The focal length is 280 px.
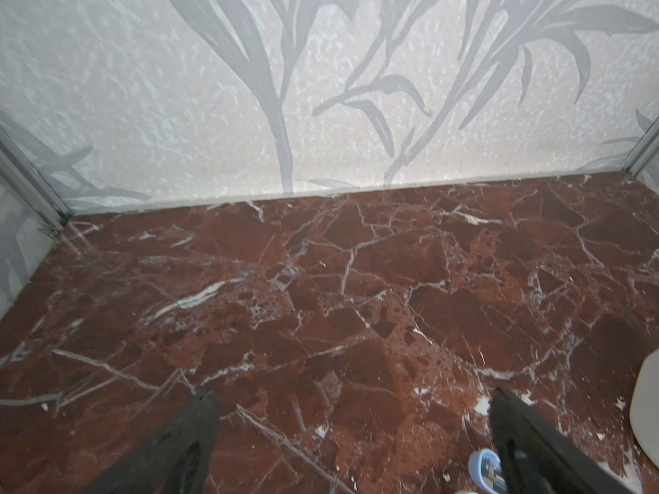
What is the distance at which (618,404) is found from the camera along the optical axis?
281 millimetres

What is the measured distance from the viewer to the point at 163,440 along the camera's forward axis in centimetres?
7.5

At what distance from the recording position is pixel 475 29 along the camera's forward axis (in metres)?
0.41

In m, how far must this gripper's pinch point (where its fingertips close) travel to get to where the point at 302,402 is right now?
0.23

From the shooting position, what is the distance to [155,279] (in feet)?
1.34

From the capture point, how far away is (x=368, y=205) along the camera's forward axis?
50.5cm

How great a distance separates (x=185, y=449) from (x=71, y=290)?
1.434 ft

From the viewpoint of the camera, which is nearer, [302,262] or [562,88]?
[302,262]

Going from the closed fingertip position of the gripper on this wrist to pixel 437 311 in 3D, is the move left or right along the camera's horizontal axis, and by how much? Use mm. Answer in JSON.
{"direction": "right", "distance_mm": 138}

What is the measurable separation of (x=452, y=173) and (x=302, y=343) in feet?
1.51

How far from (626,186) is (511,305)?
0.47m

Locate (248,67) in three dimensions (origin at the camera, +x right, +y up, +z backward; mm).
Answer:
(-116, 245, -416)

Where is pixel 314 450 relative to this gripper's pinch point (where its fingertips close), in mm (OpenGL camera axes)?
(-21, -134, -177)

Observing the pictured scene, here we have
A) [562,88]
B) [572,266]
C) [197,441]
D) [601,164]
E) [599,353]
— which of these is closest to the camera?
[197,441]

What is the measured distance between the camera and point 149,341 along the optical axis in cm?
35.0

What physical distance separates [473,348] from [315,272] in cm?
22.8

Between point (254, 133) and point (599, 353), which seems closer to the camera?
point (599, 353)

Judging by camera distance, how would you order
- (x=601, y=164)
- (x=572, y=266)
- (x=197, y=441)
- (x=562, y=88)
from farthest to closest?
1. (x=601, y=164)
2. (x=562, y=88)
3. (x=572, y=266)
4. (x=197, y=441)

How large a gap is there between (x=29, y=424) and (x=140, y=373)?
94 millimetres

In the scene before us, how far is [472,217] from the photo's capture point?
0.48 meters

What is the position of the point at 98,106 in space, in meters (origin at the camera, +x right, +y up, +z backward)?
(-0.329, 0.190, -0.429)

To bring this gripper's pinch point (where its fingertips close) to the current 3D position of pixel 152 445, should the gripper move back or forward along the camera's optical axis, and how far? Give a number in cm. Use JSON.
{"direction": "back", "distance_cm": 2.0}

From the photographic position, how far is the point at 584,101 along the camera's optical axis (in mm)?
502

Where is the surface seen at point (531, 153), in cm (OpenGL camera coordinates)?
(44.4, 19.1, -57.0)

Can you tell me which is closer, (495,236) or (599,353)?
(599,353)

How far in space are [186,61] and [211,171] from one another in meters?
0.16

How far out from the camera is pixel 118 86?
0.41 meters
